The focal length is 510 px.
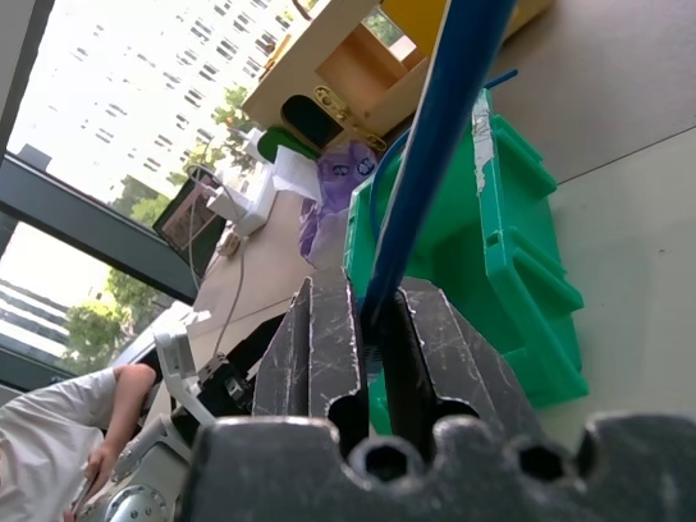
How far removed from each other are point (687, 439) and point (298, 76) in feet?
1.611

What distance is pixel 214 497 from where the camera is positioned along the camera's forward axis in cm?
5.2

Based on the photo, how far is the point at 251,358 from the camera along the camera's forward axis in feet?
1.307

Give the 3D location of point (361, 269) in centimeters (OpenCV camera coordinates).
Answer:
(0.8, 0.5, 33.1)

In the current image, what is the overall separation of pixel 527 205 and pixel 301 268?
330mm

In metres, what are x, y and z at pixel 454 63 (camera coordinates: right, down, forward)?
(0.013, -0.024, 0.063)

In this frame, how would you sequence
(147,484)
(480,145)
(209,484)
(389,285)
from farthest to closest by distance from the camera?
(147,484)
(480,145)
(389,285)
(209,484)

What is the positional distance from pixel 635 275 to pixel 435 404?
0.224 m

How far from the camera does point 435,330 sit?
7.7 centimetres

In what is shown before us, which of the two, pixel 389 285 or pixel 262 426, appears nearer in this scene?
pixel 262 426

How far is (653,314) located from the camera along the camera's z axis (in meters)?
0.233

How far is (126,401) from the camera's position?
92.3 centimetres

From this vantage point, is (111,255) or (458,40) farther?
(111,255)

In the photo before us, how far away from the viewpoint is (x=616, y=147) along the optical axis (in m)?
0.300

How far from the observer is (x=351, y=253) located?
0.332 m

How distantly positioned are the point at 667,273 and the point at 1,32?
39.34 inches

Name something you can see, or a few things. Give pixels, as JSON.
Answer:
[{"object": "cable", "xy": [449, 111]}]

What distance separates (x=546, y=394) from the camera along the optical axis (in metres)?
0.236
